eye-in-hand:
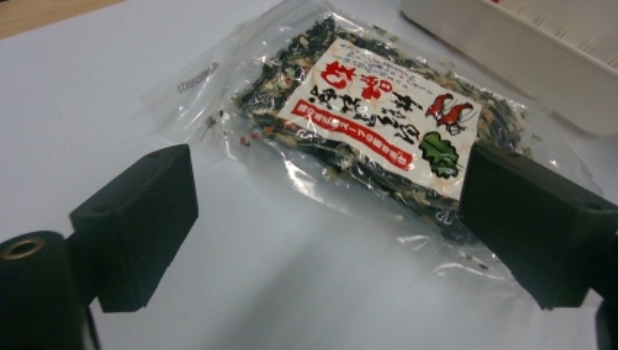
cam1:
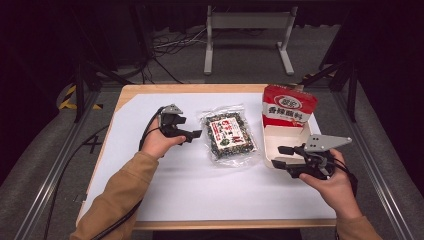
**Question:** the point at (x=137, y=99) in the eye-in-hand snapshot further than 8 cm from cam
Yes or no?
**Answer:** yes

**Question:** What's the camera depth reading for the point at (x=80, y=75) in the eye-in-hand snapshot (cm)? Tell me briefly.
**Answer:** Close to 20.1 cm.

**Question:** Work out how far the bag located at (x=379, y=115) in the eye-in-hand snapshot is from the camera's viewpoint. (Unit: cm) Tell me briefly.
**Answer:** 20.2 cm.

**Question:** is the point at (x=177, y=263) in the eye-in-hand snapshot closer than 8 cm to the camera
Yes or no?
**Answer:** no

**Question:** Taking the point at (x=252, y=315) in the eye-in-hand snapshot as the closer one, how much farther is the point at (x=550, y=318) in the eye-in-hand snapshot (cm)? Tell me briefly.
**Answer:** Approximately 2.4 cm.

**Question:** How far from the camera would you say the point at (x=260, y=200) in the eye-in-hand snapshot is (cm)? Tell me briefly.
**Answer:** It's roughly 17.5 cm from the lens.

